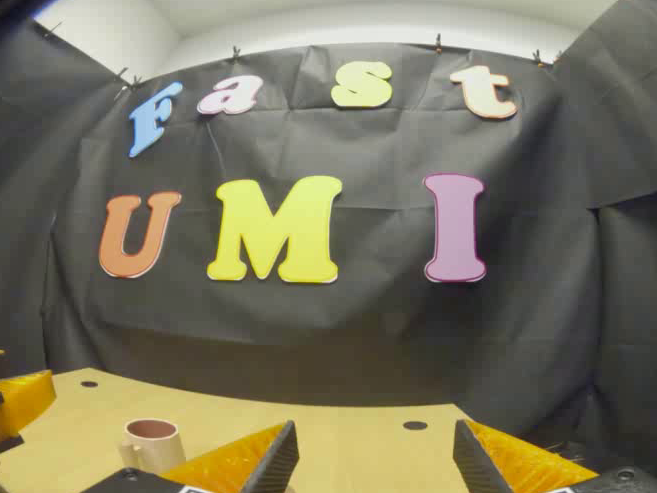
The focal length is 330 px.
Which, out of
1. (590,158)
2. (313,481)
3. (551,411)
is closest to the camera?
(313,481)

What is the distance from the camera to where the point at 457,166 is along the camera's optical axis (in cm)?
78.2

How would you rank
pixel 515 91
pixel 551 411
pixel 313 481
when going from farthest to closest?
pixel 515 91 > pixel 551 411 > pixel 313 481

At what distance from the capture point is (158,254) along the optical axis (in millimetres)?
848

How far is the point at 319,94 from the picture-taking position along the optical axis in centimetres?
93.8

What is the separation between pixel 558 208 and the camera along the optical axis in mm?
690

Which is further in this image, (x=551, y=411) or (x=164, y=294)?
(x=164, y=294)

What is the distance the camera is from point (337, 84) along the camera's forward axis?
94.3cm

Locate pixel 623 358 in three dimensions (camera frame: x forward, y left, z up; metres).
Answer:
(0.438, -0.641, -0.264)

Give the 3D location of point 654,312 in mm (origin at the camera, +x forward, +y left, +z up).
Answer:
(387, -663, -131)

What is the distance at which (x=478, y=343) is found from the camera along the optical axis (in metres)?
0.662

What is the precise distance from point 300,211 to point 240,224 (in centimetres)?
16.6

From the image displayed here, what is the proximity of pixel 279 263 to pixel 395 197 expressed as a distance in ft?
1.114

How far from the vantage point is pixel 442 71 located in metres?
0.912

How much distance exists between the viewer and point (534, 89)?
0.818 m

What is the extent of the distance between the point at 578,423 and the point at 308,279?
32.08 inches

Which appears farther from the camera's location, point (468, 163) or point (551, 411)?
point (468, 163)

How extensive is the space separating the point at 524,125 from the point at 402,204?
0.501 m

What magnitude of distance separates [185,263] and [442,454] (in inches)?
31.25

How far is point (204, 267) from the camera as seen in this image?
2.664 feet

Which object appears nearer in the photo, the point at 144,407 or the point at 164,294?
the point at 144,407

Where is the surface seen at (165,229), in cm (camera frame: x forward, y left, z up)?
(87.0, 48.8, 6.9)

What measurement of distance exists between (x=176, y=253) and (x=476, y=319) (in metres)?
0.812
